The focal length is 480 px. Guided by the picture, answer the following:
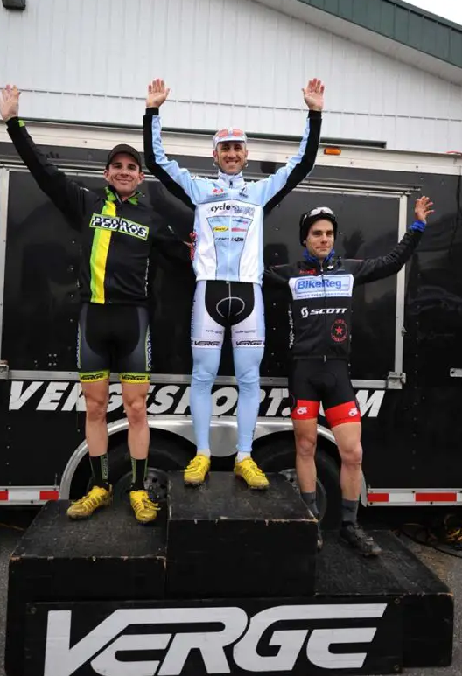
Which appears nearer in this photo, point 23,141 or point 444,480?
point 23,141

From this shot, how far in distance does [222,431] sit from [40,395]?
4.01 ft

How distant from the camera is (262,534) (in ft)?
7.47

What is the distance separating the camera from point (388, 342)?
3.38 m

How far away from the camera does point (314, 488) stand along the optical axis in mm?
2985

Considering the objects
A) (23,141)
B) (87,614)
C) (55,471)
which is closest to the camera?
(87,614)

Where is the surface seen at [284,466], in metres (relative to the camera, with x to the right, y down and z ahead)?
(0.37, 0.90, 3.38)

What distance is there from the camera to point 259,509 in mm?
2407

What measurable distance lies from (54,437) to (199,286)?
1404 millimetres

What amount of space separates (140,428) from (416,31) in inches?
247

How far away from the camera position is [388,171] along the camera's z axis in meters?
3.37

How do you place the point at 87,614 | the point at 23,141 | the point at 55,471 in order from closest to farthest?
the point at 87,614
the point at 23,141
the point at 55,471

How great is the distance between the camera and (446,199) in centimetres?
344

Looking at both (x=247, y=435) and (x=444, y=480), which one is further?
(x=444, y=480)

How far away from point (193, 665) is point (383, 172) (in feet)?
10.3

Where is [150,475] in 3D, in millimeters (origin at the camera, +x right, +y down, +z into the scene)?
(-543, 932, 3291)

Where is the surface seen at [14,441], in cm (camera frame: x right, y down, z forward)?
(-142, 68, 318)

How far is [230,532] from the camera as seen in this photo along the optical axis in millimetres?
2264

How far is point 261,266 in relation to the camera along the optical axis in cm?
300

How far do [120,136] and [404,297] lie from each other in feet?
7.33

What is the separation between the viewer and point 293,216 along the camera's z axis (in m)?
3.34

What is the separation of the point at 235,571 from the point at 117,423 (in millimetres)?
1331

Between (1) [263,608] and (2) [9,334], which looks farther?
(2) [9,334]
